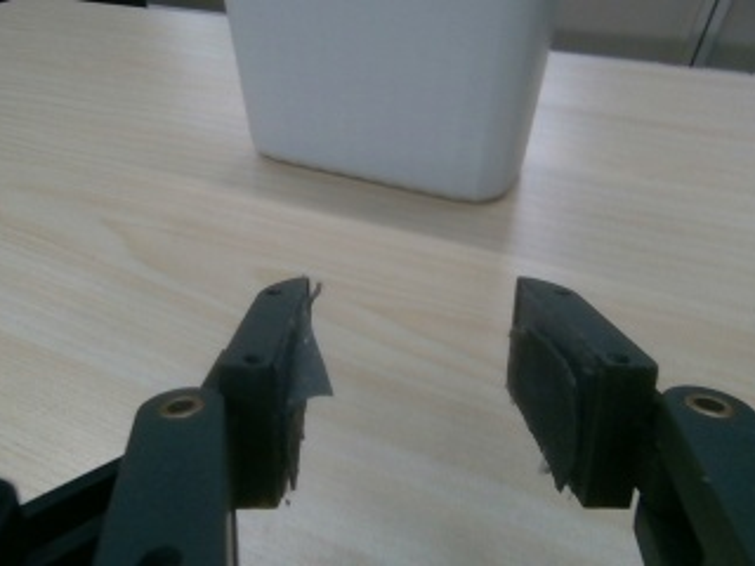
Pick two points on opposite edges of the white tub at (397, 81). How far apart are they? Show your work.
Real span ≈ 14.2 cm
Opposite edges: (244, 100), (536, 100)
Span in the image = 536 - 244 = 292 px
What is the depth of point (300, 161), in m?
0.271
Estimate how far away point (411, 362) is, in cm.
17.2
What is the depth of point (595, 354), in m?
0.072
